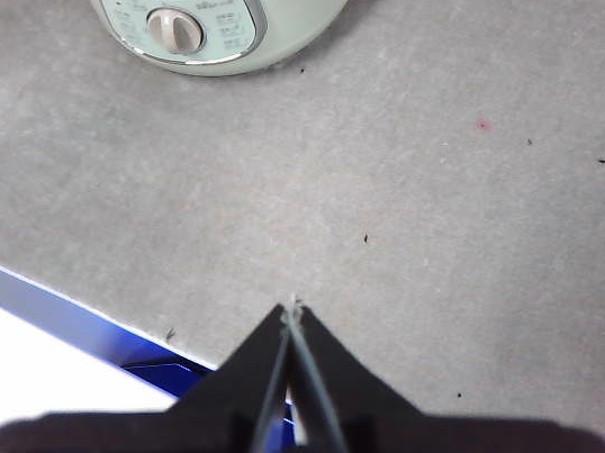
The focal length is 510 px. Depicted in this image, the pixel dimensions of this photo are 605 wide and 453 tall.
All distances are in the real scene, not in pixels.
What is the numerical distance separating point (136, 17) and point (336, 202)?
0.652 ft

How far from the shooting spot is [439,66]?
1.397 feet

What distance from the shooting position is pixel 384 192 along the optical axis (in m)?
0.394

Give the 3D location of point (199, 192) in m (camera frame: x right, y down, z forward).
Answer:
(-0.084, -0.028, 0.411)

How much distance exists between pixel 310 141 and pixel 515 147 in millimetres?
159

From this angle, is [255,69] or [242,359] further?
[255,69]

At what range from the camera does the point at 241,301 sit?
377mm

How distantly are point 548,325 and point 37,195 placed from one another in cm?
40.7

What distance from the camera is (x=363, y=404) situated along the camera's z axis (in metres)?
0.083

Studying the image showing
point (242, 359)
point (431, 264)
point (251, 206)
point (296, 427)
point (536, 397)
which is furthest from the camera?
point (251, 206)

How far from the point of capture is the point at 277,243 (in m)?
0.390

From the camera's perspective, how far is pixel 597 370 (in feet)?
1.101

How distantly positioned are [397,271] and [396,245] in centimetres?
2.0

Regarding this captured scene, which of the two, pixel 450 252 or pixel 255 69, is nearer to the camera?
pixel 450 252

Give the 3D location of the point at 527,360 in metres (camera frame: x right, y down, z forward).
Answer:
(0.150, 0.089, 0.342)

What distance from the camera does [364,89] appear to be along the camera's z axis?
1.399ft

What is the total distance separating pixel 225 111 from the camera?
434 millimetres

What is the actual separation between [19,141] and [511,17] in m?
0.440

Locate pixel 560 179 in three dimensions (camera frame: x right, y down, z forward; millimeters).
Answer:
(192, -35, 381)

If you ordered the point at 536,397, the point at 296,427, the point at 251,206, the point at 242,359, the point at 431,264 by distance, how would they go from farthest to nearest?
the point at 251,206
the point at 431,264
the point at 536,397
the point at 296,427
the point at 242,359

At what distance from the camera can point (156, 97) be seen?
1.465 ft

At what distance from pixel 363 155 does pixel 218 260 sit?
0.142 meters

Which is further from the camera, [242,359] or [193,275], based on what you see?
[193,275]
